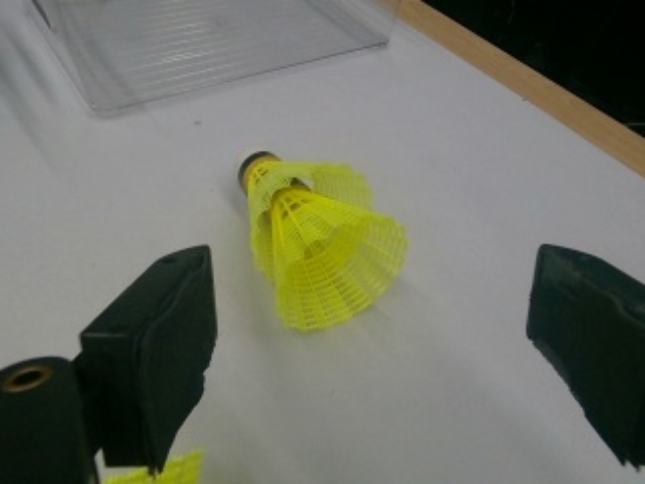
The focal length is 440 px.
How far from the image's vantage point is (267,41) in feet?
1.016

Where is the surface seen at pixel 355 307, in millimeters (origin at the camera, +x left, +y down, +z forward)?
(-16, 32, 215)

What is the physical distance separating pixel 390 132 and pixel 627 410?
26.4 centimetres

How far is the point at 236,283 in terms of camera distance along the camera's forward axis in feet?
0.712

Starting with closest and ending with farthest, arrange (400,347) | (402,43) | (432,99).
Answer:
(400,347) → (432,99) → (402,43)

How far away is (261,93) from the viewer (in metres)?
0.316

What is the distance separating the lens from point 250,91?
0.316 m

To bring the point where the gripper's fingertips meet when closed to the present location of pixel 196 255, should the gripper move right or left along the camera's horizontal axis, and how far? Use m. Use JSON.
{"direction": "left", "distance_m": 0.038}

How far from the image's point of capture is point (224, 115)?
0.970 ft

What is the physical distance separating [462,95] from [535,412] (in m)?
0.253

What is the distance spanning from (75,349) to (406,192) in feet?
0.642

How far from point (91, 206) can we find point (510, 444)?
0.234m

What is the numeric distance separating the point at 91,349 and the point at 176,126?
24.5 centimetres

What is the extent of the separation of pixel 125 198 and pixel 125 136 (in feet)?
0.173

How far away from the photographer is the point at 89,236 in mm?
223

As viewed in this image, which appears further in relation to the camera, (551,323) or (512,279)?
(512,279)

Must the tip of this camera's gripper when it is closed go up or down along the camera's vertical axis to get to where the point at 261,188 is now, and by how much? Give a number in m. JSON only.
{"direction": "up", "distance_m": 0.032}

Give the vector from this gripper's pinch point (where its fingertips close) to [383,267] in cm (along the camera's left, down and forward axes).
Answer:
(-1.8, 0.6, 10.1)

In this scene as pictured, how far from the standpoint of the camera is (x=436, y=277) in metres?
0.236

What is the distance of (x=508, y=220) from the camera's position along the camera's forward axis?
10.69 inches

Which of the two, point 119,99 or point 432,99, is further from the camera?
point 432,99

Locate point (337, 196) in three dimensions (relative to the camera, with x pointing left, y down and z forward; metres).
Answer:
(-0.007, -0.022, 0.208)

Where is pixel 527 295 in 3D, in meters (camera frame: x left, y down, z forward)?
(-0.112, 0.029, 0.237)

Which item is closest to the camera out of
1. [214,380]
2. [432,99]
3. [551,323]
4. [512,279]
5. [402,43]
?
[551,323]

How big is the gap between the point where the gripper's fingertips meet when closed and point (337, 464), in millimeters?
102

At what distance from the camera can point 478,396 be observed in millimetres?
197

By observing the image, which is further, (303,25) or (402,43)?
(402,43)
